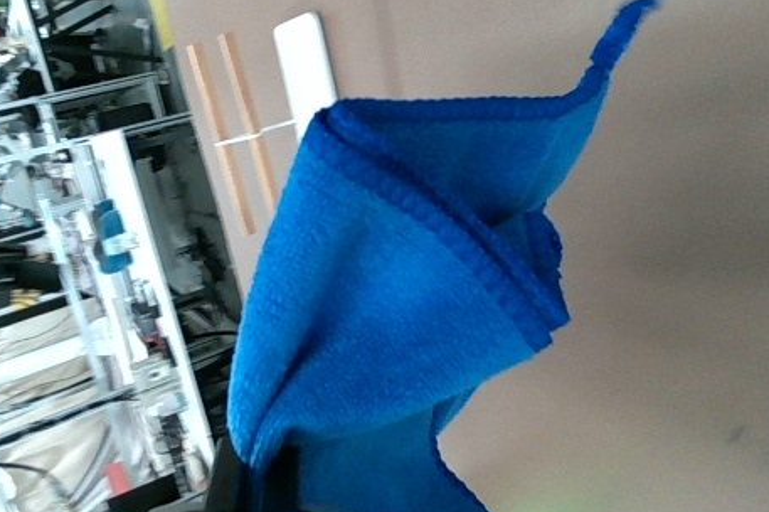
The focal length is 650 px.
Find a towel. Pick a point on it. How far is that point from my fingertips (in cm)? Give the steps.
Where the fingertips would meet: pixel (259, 474), depth ≈ 16.4 cm
Towel: pixel (408, 319), depth ≈ 13.4 cm
Ahead = object depth - fingertip depth = 13.4 - 16.4 = -3.0 cm
Right of the fingertips ≈ 3.3 cm
Down from the fingertips ≈ -4.3 cm
Distance = √(ahead² + right² + down²) = √((-3.0)² + 3.3² + (-4.3)²) = 6.2 cm
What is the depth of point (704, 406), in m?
0.45
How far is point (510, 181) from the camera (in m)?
0.14
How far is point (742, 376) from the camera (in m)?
0.42
